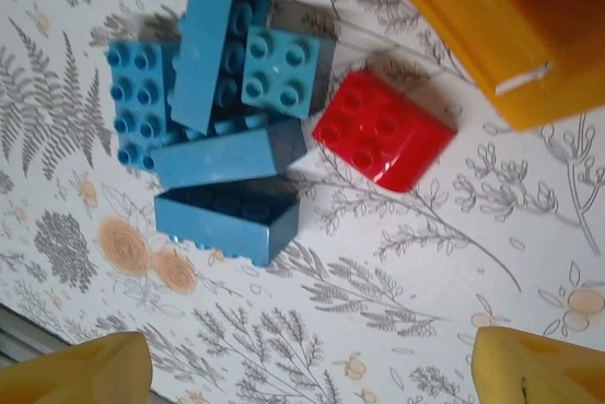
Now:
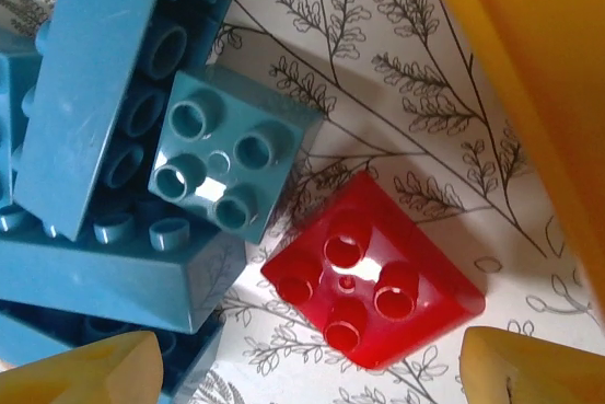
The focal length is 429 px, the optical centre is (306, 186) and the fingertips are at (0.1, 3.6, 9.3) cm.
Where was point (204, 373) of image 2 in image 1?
[290, 240]
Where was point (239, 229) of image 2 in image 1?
[293, 107]
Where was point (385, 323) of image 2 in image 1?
[388, 147]
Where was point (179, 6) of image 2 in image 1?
out of view
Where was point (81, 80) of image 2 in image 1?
[202, 38]
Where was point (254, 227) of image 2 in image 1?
[302, 105]
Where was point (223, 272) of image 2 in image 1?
[293, 146]
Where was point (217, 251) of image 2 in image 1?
[285, 130]
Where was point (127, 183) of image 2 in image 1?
[230, 106]
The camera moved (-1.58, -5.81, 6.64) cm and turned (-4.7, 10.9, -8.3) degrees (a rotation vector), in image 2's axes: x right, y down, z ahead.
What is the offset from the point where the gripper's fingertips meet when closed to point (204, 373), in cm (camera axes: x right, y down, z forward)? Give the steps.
Match in image 1: (290, 240)
Lens distortion: small
Corrected for the turn = (290, 240) rotated by (4.7, -10.9, 8.3) degrees = (202, 197)
Parallax in y = 197 - 373 = -176 px
Pixels from centre = 197 - 186 = 11 px
Depth = (focal length * move down - pixels from centre * move ahead) / parallax = (429 * (-5.81) - 11 * 6.64) / (-176) = (-2492.49 - 73.04) / (-176) = -2565.53 / (-176) = 14.6 cm
Right of the camera = (x - centre x) * depth / focal length = (204 - 306) * 14.6 / 429 = -3.5 cm
Down from the camera = (y - centre y) * depth / focal length = (373 - 186) * 14.6 / 429 = 6.4 cm
From the fingertips = (right, down, depth) - fingertips = (-3.5, 6.4, 14.6) - (0.1, 3.6, 9.3) = (-3.6, 2.8, 5.3) cm
Between the fingers? no
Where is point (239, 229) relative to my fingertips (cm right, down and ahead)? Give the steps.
Match in image 1: (293, 107)
Lens distortion: small
Corrected for the turn = (293, 107) rotated by (4.7, -10.9, 8.3) degrees = (224, 61)
Parallax in y = 61 - 229 = -168 px
Pixels from centre = 61 - 186 = -125 px
Depth = (focal length * move down - pixels from centre * move ahead) / parallax = (429 * (-5.81) - (-125) * 6.64) / (-168) = (-2492.49 - (-830)) / (-168) = -1662.49 / (-168) = 9.9 cm
Right of the camera = (x - centre x) * depth / focal length = (239 - 306) * 9.9 / 429 = -1.5 cm
Down from the camera = (y - centre y) * depth / focal length = (229 - 186) * 9.9 / 429 = 1.0 cm
From the fingertips = (right, down, depth) - fingertips = (-1.5, 1.0, 9.9) - (0.1, 3.6, 9.3) = (-1.6, -2.6, 0.6) cm
Between the fingers? no
